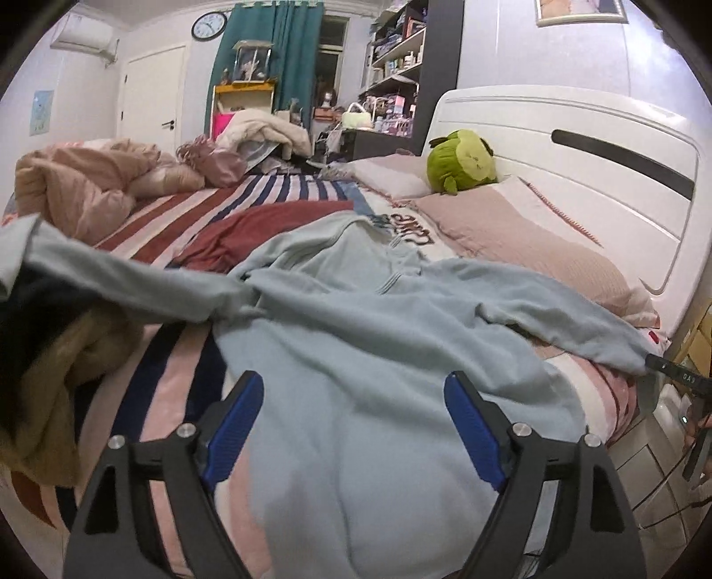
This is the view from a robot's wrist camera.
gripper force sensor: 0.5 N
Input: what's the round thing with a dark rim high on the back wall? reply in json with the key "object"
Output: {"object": "wall clock"}
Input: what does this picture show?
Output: a bedroom seen from behind a gripper, with a light grey-blue long-sleeved garment spread out on a striped bed, and pillows, bedding and cluttered shelves around it.
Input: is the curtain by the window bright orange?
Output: no, the curtain is teal.
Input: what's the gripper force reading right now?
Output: the gripper force sensor reads 0.5 N.
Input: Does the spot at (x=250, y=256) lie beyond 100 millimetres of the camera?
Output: Yes
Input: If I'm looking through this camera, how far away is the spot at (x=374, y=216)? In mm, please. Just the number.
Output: 727
